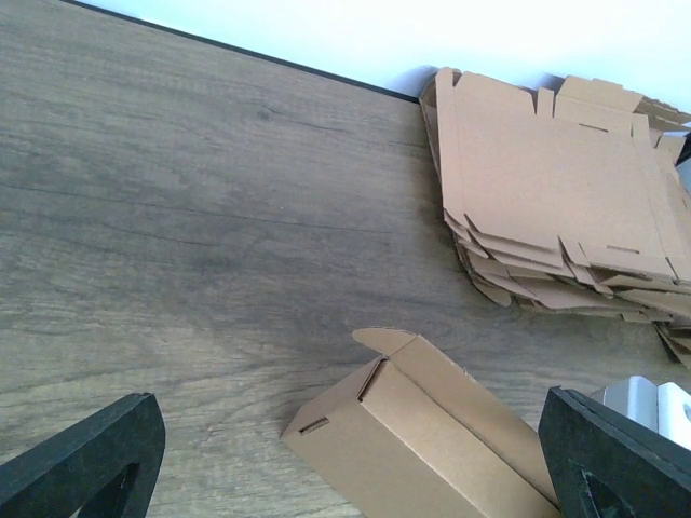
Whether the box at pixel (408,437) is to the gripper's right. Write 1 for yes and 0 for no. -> 1
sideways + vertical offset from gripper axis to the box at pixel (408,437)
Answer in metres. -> You'd move 0.028 metres to the right and 0.093 metres down.
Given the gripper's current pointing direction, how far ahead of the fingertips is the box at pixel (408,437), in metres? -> 0.080 metres more.
